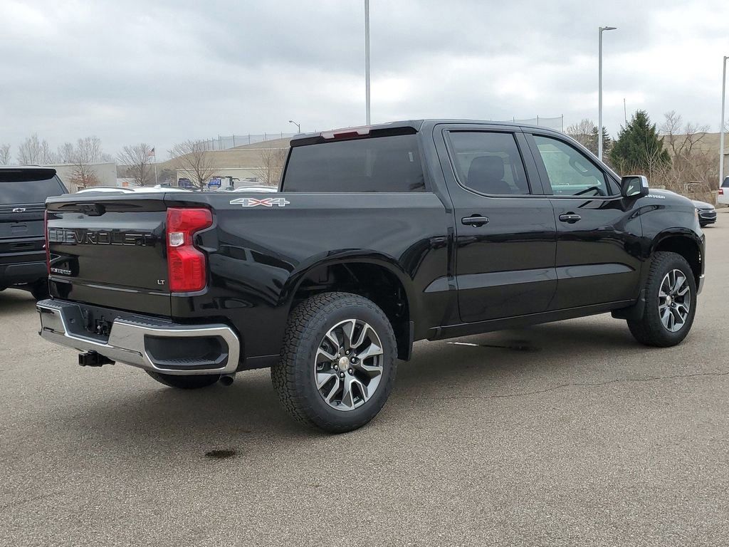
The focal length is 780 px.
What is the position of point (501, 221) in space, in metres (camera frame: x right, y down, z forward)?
(0.94, -0.36, 5.36)

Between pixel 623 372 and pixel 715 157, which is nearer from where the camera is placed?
pixel 623 372

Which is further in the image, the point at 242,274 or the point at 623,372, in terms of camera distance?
the point at 623,372

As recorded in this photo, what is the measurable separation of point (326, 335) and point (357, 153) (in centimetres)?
168

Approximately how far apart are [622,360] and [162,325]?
3.97m

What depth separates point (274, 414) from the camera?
5.04m

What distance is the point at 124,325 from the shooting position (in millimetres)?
4074

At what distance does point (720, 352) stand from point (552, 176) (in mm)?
2172

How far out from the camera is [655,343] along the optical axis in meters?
6.70

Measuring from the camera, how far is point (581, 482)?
375 centimetres

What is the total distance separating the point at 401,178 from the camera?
5.29m

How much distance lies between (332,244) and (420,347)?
293 centimetres

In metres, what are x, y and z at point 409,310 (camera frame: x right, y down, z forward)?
(0.28, 0.24, 4.90)

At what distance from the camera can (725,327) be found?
25.0ft

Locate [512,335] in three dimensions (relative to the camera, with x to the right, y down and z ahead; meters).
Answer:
(1.44, 0.61, 7.61)

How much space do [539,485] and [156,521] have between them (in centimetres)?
178

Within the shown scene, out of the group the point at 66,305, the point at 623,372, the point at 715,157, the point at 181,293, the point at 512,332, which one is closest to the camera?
the point at 181,293

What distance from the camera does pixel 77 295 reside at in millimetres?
4695

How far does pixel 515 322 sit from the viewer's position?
5582mm

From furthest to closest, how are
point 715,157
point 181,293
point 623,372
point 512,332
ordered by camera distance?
1. point 715,157
2. point 512,332
3. point 623,372
4. point 181,293

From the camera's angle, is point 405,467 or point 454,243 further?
point 454,243

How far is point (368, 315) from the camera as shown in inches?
180

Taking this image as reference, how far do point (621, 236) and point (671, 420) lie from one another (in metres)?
1.94
